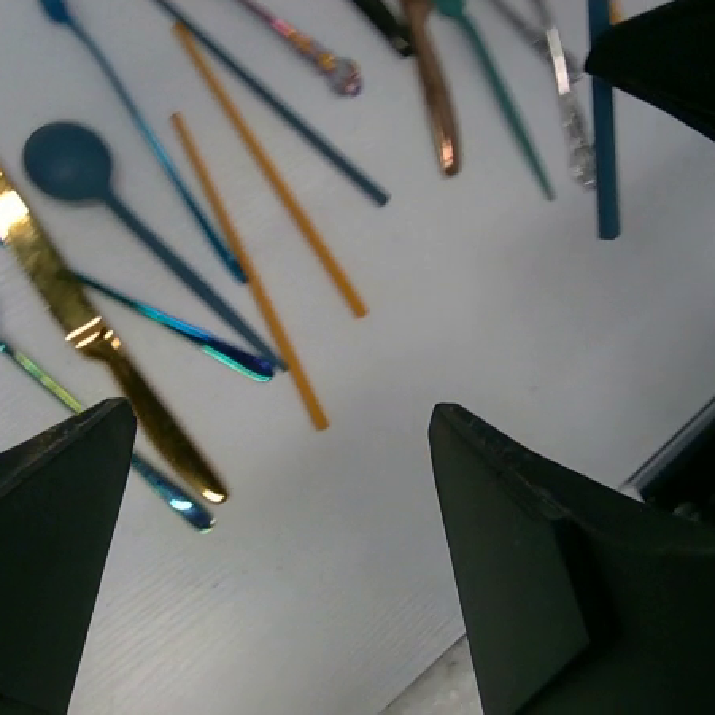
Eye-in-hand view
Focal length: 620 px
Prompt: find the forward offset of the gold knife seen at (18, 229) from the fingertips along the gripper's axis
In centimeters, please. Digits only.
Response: 15

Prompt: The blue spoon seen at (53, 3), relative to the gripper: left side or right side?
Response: left

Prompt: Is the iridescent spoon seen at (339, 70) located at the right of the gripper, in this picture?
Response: yes

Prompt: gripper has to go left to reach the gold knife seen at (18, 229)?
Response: yes

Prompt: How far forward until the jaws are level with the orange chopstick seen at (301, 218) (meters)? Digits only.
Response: 0.19

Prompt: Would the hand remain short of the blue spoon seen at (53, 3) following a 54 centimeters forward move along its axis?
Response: no

